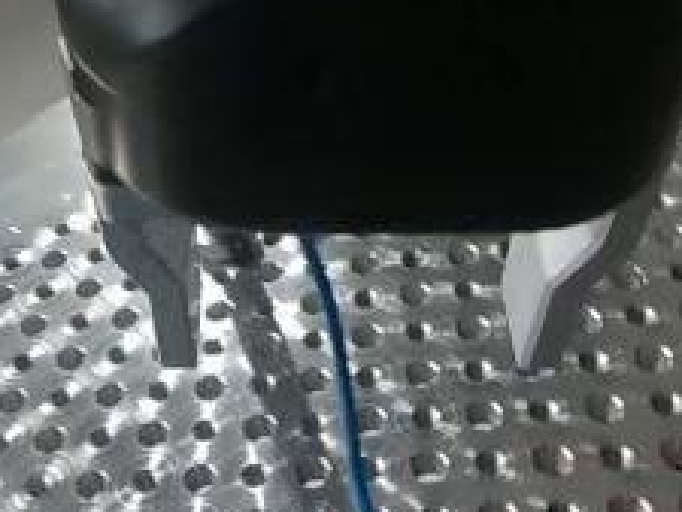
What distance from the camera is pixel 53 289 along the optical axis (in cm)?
27.9

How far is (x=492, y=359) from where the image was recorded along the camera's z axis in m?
0.239

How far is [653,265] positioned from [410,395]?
0.077m

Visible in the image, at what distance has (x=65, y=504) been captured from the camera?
22.3cm

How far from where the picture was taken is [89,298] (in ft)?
0.899

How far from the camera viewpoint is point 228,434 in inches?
9.13

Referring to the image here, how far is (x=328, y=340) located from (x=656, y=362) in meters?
0.083

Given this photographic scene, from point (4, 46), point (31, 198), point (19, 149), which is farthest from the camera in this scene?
point (4, 46)

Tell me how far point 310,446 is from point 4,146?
18.3cm

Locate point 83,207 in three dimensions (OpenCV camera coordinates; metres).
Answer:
(-0.086, -0.016, 0.306)

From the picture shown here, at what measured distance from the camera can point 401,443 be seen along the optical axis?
0.733 feet

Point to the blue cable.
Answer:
(344,380)

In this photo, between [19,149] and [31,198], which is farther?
[19,149]

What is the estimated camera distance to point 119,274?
0.281 metres

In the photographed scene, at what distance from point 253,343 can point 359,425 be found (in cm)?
4.2

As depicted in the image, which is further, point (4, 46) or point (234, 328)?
point (4, 46)

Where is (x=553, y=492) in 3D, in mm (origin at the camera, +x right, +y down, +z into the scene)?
(48, 54, 210)

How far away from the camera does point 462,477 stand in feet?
0.705
